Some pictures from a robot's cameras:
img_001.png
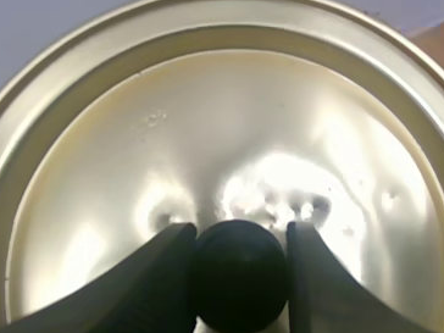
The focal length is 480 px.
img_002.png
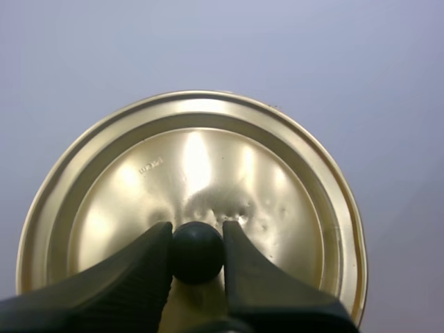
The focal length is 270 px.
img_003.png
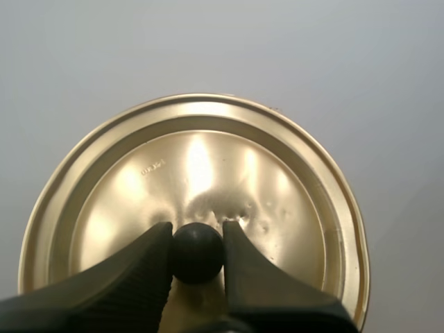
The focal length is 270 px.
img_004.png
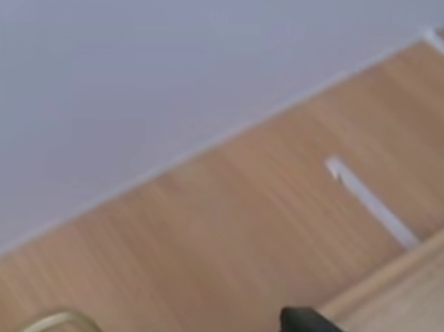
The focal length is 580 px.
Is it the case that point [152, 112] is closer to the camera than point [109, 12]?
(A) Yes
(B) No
(B)
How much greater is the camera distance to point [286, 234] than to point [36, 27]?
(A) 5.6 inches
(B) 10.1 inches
(A)
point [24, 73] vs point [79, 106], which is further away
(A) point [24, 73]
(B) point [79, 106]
(B)
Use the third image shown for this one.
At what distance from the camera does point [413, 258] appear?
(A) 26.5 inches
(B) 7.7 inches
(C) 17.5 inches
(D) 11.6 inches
(C)
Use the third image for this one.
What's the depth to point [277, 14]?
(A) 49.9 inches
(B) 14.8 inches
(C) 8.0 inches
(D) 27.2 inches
(B)
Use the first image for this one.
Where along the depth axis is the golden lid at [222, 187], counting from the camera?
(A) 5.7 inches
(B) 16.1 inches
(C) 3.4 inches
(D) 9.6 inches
(A)
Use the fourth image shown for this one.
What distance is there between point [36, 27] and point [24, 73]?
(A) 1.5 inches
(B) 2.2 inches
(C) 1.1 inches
(C)
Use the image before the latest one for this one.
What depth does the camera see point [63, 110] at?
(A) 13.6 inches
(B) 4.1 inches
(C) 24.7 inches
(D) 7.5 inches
(A)
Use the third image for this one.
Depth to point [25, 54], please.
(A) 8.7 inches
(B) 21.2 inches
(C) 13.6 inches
(C)
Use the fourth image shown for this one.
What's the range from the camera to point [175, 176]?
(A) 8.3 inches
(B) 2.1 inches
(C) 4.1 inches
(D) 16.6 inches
(D)
